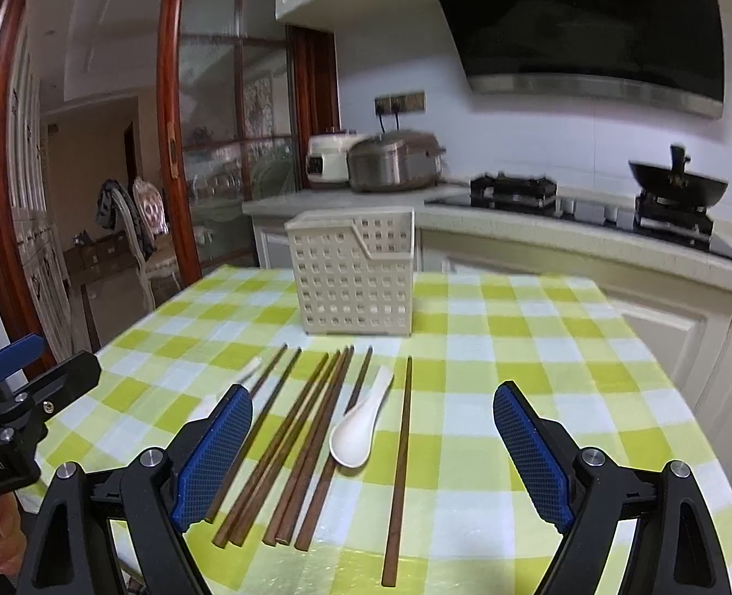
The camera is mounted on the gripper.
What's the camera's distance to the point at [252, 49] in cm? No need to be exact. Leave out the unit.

117

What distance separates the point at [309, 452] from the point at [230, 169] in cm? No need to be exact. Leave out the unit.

135

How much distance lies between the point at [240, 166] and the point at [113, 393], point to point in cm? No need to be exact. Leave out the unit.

125

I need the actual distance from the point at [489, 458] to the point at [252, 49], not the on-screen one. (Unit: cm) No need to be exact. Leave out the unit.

169

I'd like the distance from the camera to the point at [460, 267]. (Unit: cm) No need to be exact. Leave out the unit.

74

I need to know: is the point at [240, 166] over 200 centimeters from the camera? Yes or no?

No.

